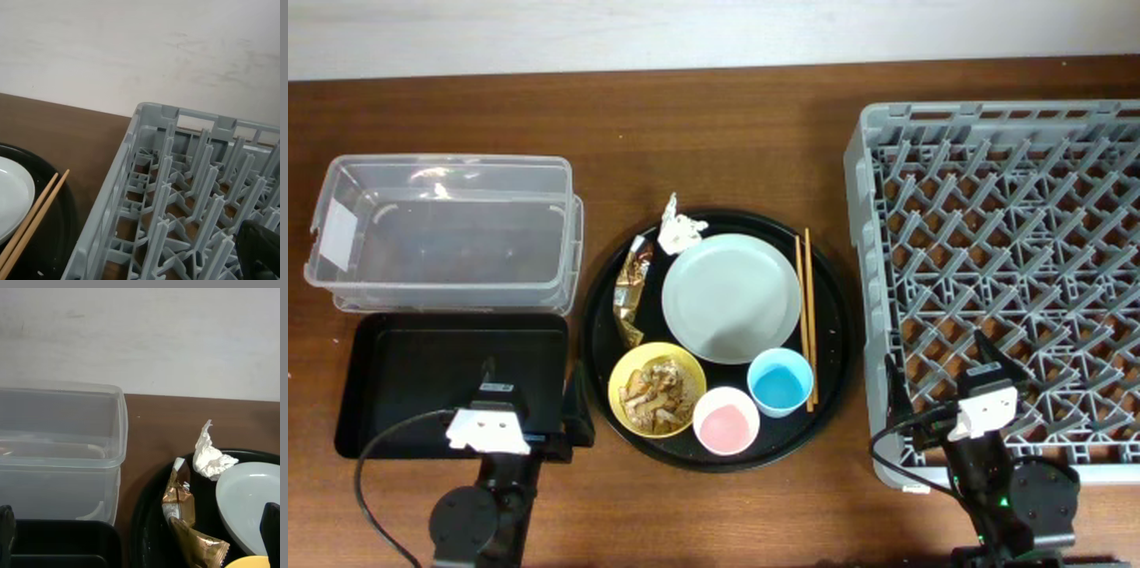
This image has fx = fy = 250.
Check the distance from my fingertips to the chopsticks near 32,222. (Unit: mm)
221 mm
